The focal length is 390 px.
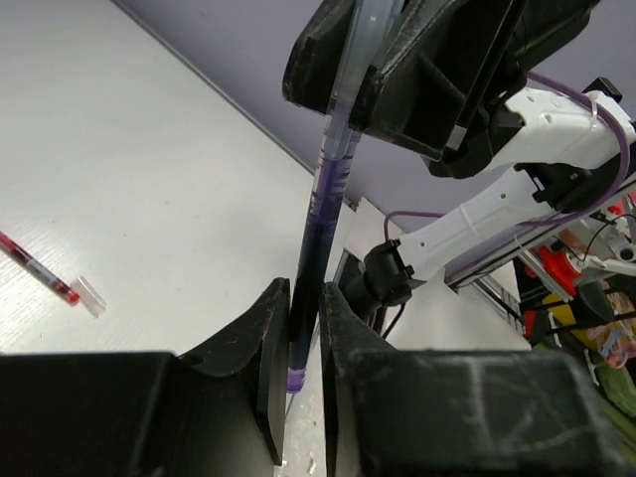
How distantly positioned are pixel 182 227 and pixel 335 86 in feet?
1.578

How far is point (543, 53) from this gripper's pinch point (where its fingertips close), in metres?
0.207

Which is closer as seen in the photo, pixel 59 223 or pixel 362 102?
pixel 362 102

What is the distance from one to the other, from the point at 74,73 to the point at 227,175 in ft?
0.837

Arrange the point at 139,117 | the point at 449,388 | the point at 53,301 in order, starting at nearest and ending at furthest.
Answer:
the point at 449,388 < the point at 53,301 < the point at 139,117

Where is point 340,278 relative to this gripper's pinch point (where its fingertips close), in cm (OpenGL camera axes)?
(4.0, -4.4, -53.0)

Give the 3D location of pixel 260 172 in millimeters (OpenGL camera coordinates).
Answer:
(-109, 130, -703)

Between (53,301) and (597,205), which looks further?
(597,205)

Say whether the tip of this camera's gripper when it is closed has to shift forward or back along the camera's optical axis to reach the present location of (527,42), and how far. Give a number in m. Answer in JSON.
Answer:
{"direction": "forward", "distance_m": 0.059}

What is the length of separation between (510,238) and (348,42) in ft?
2.744

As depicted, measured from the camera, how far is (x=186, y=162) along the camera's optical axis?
59.9 centimetres

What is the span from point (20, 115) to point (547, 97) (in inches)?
22.59

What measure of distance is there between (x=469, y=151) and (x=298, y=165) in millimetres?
557

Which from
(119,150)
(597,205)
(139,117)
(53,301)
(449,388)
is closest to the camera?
(449,388)

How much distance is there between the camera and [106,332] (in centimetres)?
40.0

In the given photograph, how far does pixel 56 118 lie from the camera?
1.619 feet

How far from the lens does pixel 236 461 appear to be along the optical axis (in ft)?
0.213

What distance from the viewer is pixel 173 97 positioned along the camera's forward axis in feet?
2.162

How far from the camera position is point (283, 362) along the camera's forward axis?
0.114 meters

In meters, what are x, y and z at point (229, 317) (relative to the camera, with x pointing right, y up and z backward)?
(-0.119, -0.095, -0.503)

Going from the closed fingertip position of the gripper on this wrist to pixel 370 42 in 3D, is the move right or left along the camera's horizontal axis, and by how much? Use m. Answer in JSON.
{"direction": "right", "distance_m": 0.017}

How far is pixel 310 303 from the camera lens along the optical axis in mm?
136

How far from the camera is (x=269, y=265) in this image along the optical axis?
596 millimetres

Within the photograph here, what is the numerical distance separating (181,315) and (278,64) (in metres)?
0.526

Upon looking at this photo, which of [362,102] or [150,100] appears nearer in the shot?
[362,102]

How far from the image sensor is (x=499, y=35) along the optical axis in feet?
0.467

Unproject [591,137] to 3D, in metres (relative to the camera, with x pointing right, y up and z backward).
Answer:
(0.246, 0.097, -0.350)
